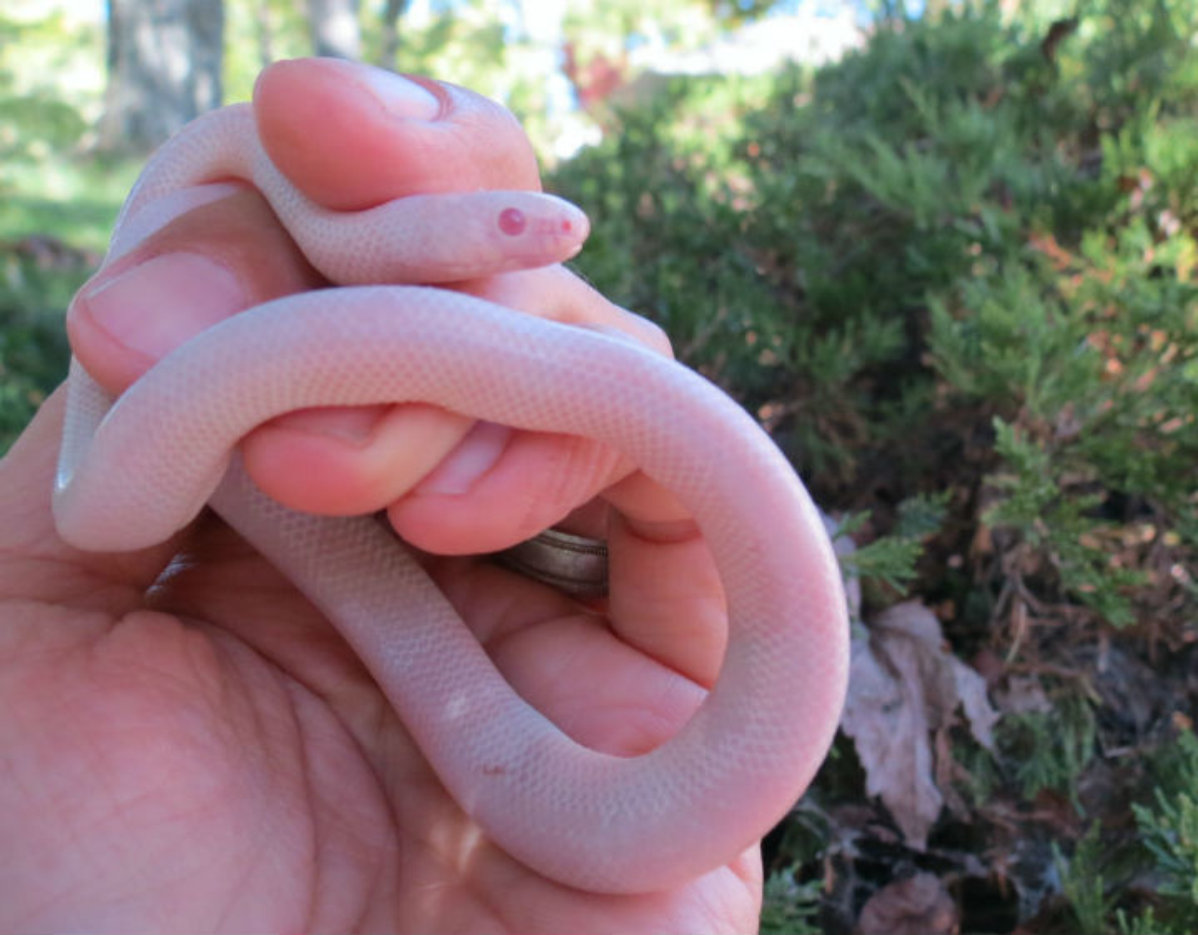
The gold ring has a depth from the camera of eight inches.
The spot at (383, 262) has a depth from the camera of six inches.
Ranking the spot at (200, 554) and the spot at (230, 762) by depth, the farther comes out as the spot at (200, 554).
